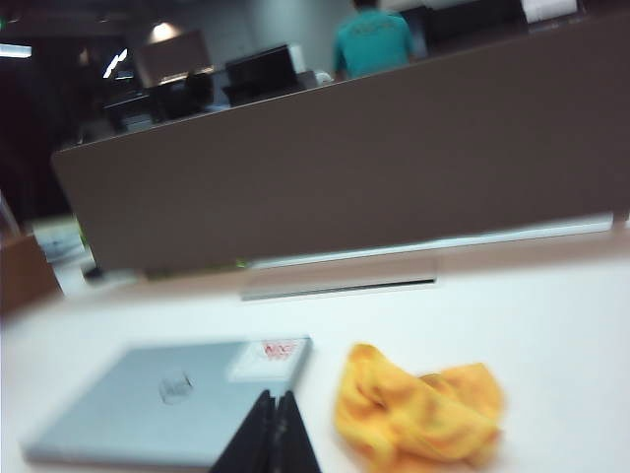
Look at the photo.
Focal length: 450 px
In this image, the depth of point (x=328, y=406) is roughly 0.54 meters.
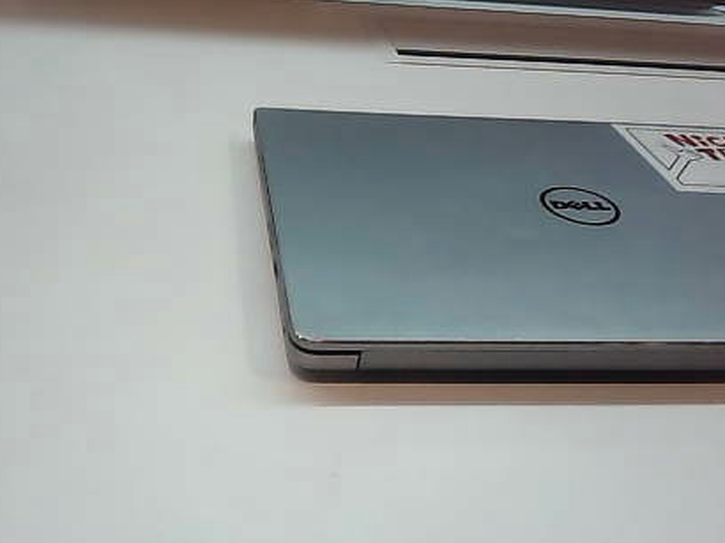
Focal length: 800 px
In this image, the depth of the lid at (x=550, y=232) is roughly 0.40 meters.
